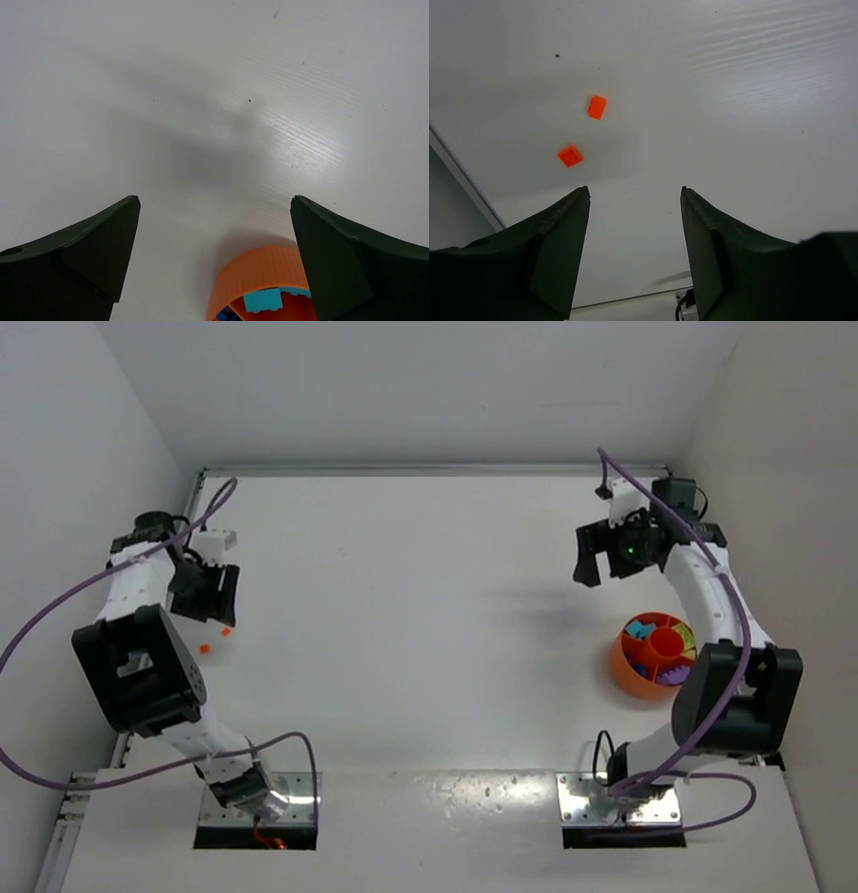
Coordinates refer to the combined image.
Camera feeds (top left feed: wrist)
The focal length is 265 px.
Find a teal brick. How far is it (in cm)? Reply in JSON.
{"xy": [261, 299], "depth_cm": 22.4}
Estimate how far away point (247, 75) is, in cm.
28.2
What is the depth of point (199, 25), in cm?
27.8
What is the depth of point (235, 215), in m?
0.31
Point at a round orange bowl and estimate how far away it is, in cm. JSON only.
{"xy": [258, 270], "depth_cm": 24.2}
